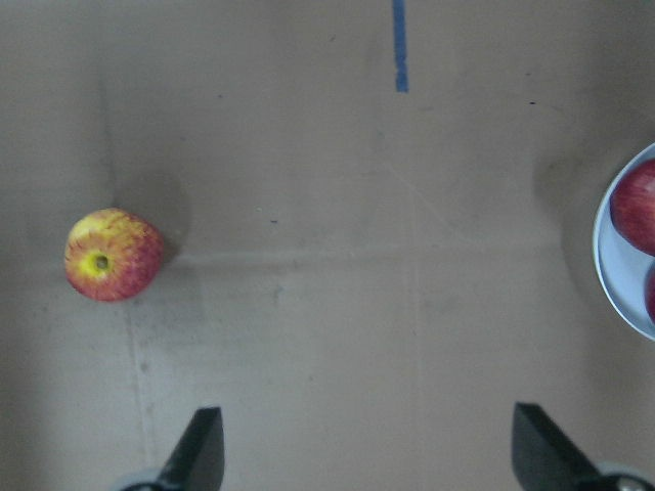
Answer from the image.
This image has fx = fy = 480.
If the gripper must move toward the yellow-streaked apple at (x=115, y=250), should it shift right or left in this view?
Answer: left
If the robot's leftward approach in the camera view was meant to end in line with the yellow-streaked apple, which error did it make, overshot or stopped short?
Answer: stopped short
